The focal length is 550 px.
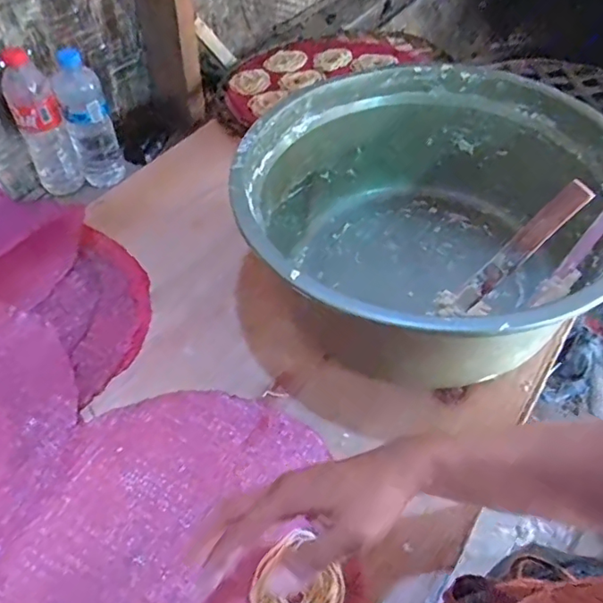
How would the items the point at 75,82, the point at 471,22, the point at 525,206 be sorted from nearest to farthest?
the point at 525,206
the point at 75,82
the point at 471,22

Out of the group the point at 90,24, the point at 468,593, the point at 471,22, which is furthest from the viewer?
the point at 471,22

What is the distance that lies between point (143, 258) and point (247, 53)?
2.458ft

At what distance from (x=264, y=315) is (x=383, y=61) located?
64.3 centimetres

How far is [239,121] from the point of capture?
3.101 feet

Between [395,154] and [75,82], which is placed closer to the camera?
[395,154]

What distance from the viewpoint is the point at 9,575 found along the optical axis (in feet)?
1.589

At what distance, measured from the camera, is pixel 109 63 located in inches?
39.95

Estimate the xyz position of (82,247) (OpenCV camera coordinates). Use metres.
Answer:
(-0.289, -0.070, 0.750)

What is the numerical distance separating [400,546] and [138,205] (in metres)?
0.583

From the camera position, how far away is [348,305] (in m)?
0.463

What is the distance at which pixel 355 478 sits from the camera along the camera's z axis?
0.376 meters

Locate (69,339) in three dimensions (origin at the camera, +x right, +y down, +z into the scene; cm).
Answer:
(-26.4, 4.3, 64.5)

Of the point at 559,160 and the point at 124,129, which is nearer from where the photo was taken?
the point at 559,160

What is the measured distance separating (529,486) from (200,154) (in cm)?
70.5

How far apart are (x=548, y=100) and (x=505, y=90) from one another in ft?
0.187

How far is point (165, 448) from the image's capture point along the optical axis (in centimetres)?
56.4

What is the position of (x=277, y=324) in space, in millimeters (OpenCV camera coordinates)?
(-27, 28, 647)

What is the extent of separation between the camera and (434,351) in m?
0.590

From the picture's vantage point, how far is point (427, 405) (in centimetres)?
59.6

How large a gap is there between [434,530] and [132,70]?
949 mm

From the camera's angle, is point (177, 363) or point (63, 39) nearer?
point (177, 363)

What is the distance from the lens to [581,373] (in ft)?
5.368
